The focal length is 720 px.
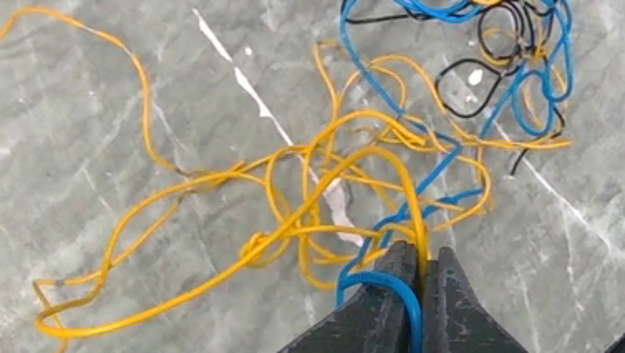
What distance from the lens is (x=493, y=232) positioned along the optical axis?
30.0 cm

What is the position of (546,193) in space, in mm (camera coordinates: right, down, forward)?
(104, 7, 307)

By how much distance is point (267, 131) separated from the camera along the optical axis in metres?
0.29

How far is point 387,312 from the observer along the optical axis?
0.10 m

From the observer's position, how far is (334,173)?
29.1 cm

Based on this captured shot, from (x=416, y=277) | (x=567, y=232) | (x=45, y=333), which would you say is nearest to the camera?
(x=416, y=277)

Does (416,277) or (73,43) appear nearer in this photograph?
(416,277)

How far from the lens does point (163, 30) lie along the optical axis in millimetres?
288

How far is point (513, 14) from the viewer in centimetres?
31.5

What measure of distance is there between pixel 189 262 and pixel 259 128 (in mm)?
57

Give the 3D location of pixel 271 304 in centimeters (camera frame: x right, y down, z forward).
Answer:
(-1.4, 4.8, 28.0)

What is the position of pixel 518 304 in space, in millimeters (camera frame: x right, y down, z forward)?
(88, 55, 298)

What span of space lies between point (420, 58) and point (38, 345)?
0.18m

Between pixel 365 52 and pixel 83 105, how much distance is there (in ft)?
0.36

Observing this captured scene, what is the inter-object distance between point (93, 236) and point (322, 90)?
101 millimetres

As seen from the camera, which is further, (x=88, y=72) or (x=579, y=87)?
(x=579, y=87)

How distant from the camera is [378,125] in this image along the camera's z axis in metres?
0.30

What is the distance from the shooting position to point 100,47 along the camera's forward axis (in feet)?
0.93

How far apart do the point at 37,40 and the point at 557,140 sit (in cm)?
21.2

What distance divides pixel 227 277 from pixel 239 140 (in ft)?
0.17

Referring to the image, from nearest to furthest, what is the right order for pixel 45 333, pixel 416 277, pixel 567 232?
pixel 416 277, pixel 45 333, pixel 567 232

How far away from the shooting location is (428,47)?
306 millimetres

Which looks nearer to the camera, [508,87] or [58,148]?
[58,148]
